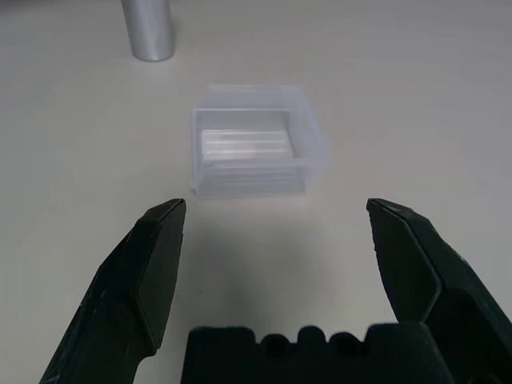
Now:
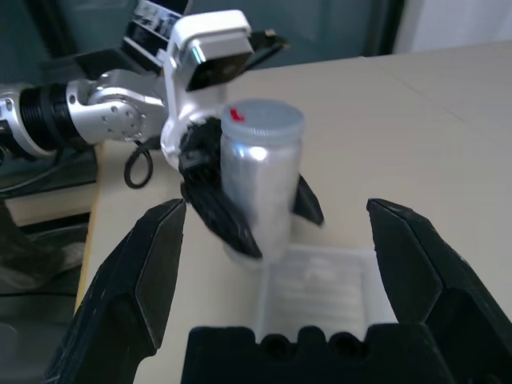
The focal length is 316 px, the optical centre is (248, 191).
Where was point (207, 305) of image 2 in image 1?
[131, 172]
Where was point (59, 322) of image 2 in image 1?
out of view
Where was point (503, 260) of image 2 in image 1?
[401, 113]
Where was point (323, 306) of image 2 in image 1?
[252, 159]
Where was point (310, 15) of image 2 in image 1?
out of view
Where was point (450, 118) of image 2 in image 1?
[353, 13]
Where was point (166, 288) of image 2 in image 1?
on the gripper
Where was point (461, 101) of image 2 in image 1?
[360, 0]
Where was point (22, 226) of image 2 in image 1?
out of view
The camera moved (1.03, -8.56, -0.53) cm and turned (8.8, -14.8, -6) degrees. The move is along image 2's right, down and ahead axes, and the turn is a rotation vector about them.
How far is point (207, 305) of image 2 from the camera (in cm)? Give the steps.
In image 1: (131, 172)
Lens distortion: small
Corrected for the turn = (131, 172) rotated by (-8.8, 14.8, 6) degrees = (217, 213)
Shift in y = 213 − 305 = -92 px
Pixels from centre = 213 − 191 = 22 px
Depth = (focal length × move down − pixels from centre × move ahead) / shift = (316 × (-8.56) − 22 × (-0.53)) / (-92) = (-2704.96 − (-11.66)) / (-92) = -2693.3 / (-92) = 29.3 cm
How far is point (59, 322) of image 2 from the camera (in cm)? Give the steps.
In image 1: out of view, so can't triangulate
Depth ≈ 49.7 cm
